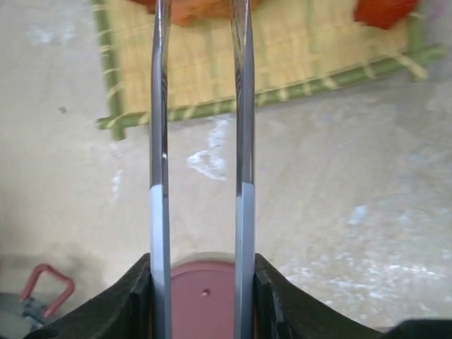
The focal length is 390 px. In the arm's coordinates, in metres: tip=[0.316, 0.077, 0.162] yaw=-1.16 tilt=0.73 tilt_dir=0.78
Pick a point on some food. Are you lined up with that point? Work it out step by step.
Food: pixel (388, 0)
Going straight down, the gripper lands at: (269, 209)
Offset right in the image ≈ 0.070 m
Offset up in the image ≈ 0.126 m
Image right, in the arm's axes = (cos(yaw), sin(yaw)) = (cos(-1.16), sin(-1.16)) = (0.399, -0.917)
Image up, in the arm's axes = (-sin(yaw), cos(yaw)) = (0.917, 0.399)
Move = offset right × image right + offset up × image up = 0.070 × (0.399, -0.917) + 0.126 × (0.917, 0.399) = (0.143, -0.014) m
Goal = tip + move = (0.316, 0.077) + (0.143, -0.014) = (0.459, 0.063) m
Distance to move = √(0.143² + (-0.014)²) = 0.144 m
Lined up (within 0.02 m)? 0.144 ≥ 0.02, so no
